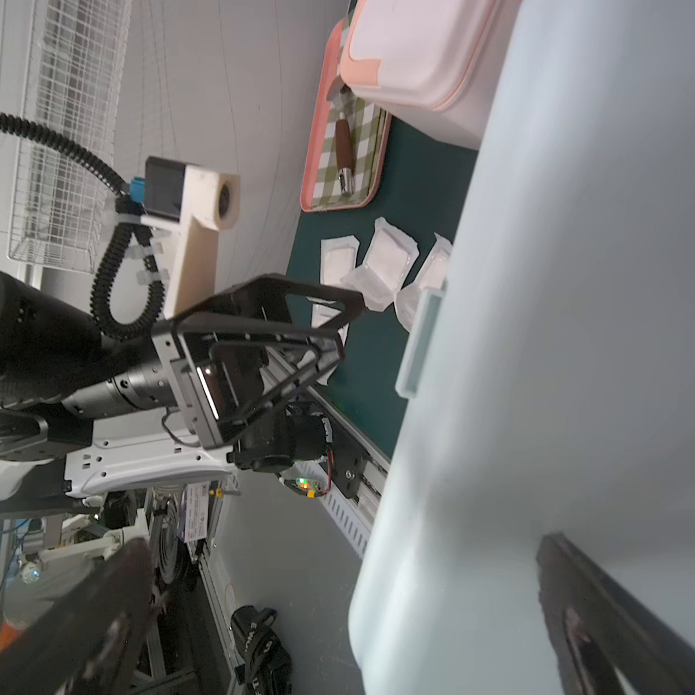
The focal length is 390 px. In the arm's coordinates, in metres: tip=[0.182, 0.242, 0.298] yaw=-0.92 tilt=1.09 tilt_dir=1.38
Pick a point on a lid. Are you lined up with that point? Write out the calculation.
Lid: at (414, 41)
Spot straight below the gripper: (677, 494)
Offset right in the picture ≈ -0.068 m
Offset up in the picture ≈ 0.310 m
Picture right, in the arm's axes = (cos(yaw), sin(yaw)) = (cos(-0.92), sin(-0.92)) = (0.606, -0.796)
Picture up, in the arm's axes = (-sin(yaw), cos(yaw)) = (0.796, 0.606)
Move = offset right × picture right + offset up × picture up = -0.068 × (0.606, -0.796) + 0.310 × (0.796, 0.606) = (0.206, 0.242) m
New position = tip + move = (0.182, 0.242) + (0.206, 0.242) = (0.388, 0.484) m
Distance to move = √(0.206² + 0.242²) = 0.318 m
Lined up (within 0.02 m)? 0.318 ≥ 0.02, so no
